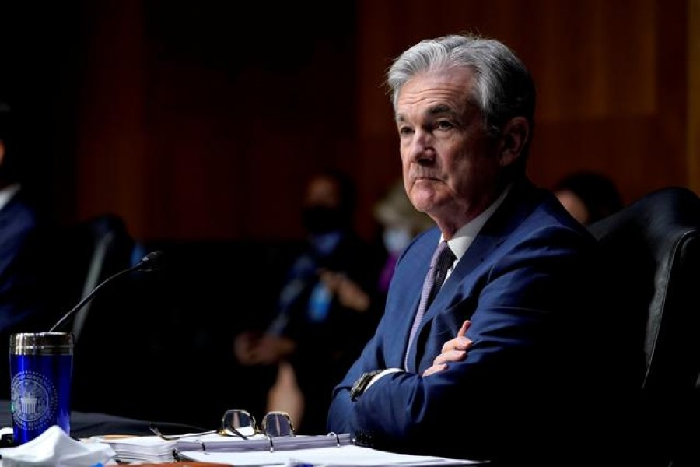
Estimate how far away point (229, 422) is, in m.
5.036
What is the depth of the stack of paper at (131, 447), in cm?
487.2
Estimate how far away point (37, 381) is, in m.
4.900
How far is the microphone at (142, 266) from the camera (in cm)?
504.0
